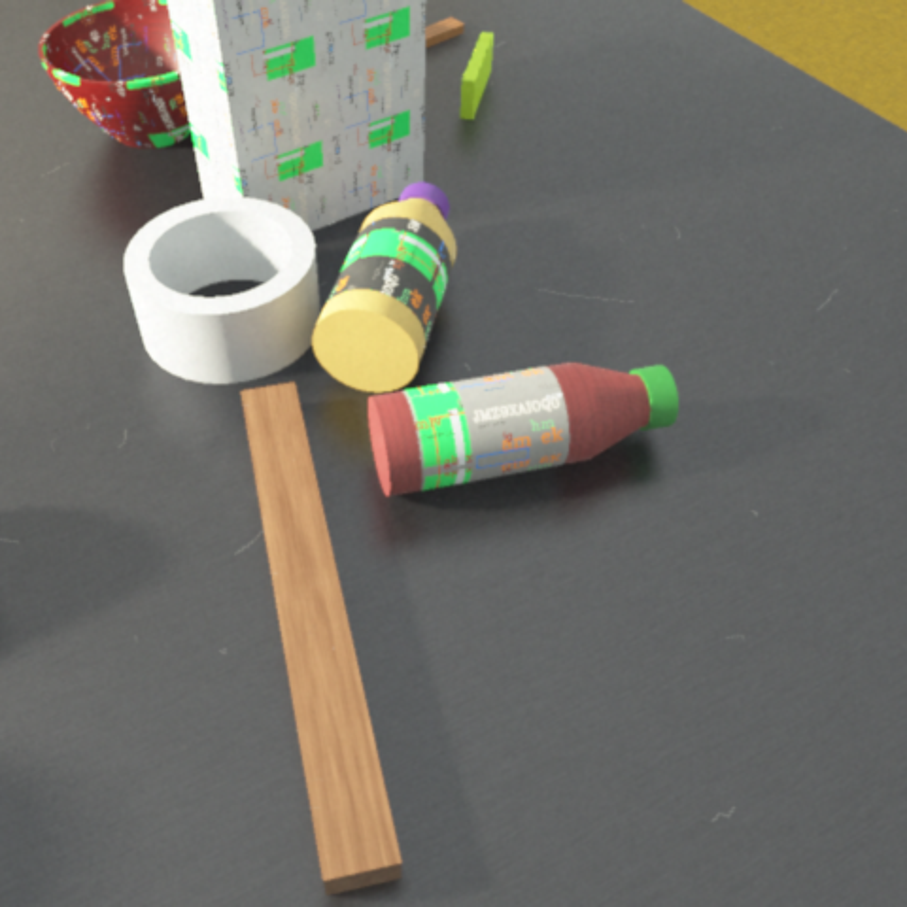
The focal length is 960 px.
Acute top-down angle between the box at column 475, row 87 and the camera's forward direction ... 9 deg
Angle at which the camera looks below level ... 49 deg
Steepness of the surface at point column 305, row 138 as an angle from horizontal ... 90 deg
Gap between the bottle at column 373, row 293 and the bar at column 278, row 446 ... 1.9 centimetres
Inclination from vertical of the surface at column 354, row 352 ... 0 deg
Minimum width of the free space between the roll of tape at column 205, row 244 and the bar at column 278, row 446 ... 2.4 centimetres
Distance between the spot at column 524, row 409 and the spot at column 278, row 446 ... 11.8 centimetres
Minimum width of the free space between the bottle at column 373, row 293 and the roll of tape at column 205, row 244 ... 1.1 centimetres
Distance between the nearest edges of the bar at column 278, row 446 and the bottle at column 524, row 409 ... 3.1 centimetres
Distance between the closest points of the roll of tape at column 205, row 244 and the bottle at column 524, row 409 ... 7.3 centimetres
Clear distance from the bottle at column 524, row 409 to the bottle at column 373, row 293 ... 2.5 centimetres
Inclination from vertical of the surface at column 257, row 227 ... 0 deg
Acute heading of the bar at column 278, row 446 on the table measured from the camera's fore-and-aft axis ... 17 deg
